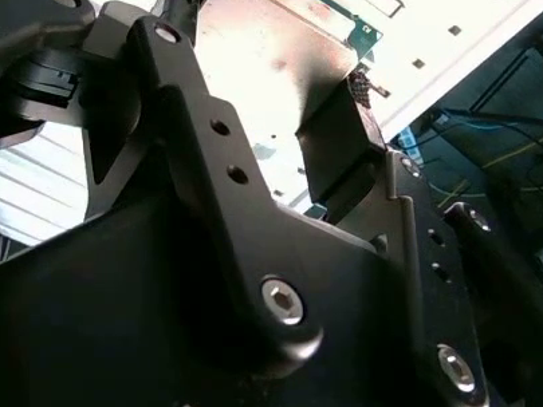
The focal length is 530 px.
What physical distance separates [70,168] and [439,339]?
0.529 metres

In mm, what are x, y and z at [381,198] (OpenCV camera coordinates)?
(25, -1, 124)

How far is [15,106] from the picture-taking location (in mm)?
106

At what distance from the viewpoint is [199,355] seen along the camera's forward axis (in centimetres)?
6.8

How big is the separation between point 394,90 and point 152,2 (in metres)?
0.232

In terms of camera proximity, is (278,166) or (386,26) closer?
(386,26)

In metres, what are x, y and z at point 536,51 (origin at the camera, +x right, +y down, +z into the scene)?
(0.629, -0.363, 1.300)

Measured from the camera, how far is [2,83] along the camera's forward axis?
0.332ft

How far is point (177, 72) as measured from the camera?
0.330 ft

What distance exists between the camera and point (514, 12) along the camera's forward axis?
17.55 inches

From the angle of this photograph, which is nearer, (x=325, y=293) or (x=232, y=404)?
(x=232, y=404)

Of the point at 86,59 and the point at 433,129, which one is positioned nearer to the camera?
the point at 86,59

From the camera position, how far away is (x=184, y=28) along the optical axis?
124 mm

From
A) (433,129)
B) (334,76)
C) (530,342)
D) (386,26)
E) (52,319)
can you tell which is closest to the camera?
(52,319)

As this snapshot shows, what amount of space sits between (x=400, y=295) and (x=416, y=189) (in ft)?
0.119

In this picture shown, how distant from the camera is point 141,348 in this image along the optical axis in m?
0.064

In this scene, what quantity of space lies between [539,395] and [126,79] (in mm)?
103

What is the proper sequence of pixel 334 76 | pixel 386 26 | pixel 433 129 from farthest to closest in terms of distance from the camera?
pixel 433 129
pixel 386 26
pixel 334 76

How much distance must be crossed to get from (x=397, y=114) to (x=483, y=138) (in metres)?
1.094

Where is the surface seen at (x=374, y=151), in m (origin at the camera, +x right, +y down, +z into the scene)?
(0.027, -0.014, 0.144)

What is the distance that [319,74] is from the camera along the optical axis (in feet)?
0.529

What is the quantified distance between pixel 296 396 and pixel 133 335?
0.91 inches

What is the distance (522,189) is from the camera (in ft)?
5.476
